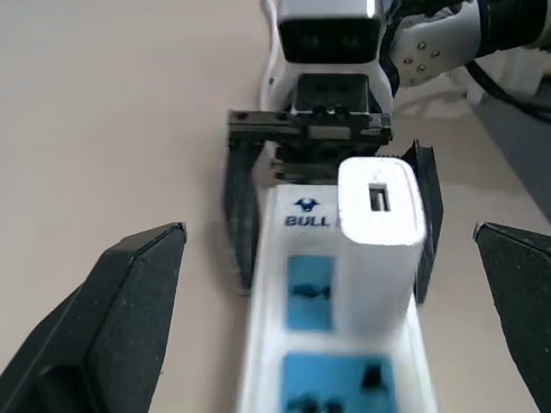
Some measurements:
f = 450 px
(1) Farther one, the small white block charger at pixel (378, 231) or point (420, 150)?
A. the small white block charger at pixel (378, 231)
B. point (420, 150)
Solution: B.
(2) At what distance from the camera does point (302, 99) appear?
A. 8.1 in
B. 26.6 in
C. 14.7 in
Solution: A.
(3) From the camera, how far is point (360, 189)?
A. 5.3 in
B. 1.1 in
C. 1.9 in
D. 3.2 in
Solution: A.
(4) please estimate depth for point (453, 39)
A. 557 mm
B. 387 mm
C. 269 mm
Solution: C.
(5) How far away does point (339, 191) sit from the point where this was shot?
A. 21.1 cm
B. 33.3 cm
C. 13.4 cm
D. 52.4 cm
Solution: C.
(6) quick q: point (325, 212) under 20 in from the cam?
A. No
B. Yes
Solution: B.
